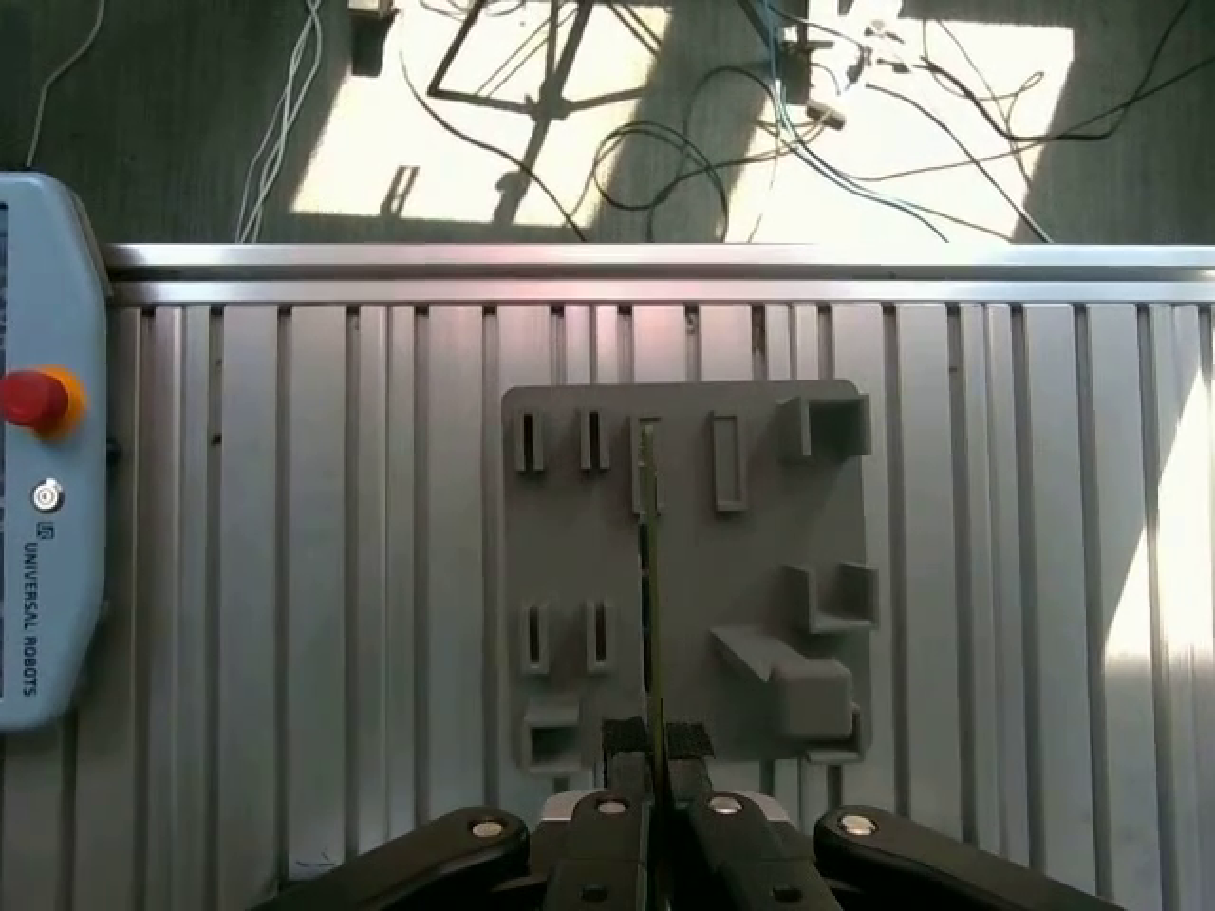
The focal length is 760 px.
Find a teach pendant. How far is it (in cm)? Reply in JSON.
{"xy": [40, 477], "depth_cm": 38.6}
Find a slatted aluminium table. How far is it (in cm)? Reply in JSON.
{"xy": [340, 627], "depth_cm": 42.6}
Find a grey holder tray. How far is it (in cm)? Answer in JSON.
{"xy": [762, 570], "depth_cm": 42.8}
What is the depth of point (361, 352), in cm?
43.4
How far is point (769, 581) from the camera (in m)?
0.428
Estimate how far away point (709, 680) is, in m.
0.426
